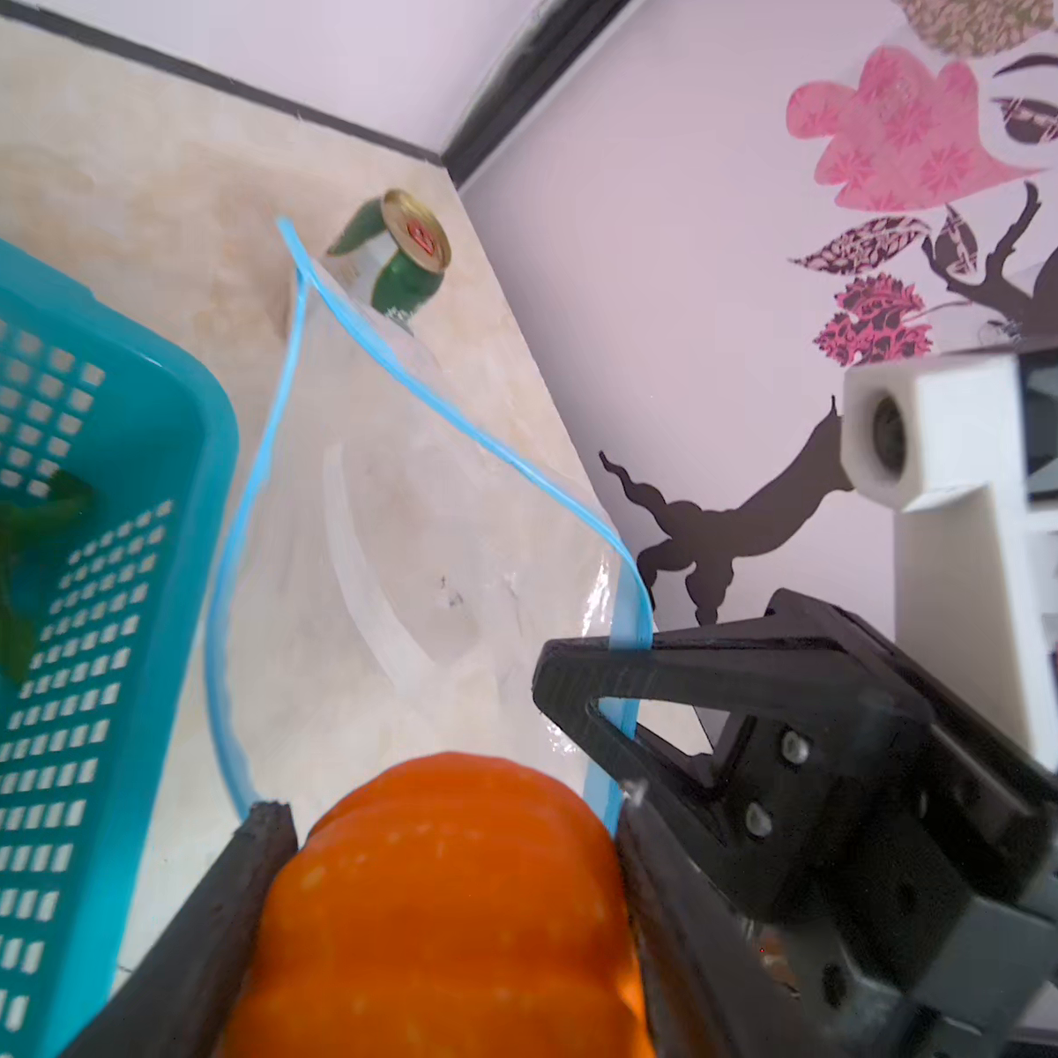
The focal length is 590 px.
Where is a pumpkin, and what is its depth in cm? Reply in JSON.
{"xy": [440, 906], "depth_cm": 6.9}
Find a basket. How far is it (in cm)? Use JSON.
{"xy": [155, 567], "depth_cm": 20.3}
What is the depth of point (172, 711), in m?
0.180
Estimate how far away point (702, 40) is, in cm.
55.8
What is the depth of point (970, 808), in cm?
12.2
